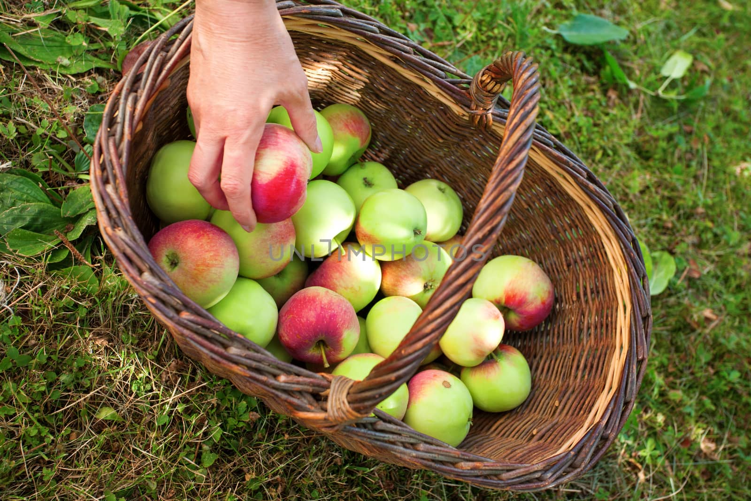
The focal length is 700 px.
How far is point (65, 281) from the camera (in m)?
0.553
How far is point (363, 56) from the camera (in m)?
0.605
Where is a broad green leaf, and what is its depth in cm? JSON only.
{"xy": [590, 30], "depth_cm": 91.6}
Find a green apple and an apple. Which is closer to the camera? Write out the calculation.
Green apple: at (516, 290), depth ≈ 60.9 cm
Apple: at (279, 174), depth ≈ 49.1 cm
Compare the depths: 49.1 < 60.9
Answer: apple
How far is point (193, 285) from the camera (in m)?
0.487
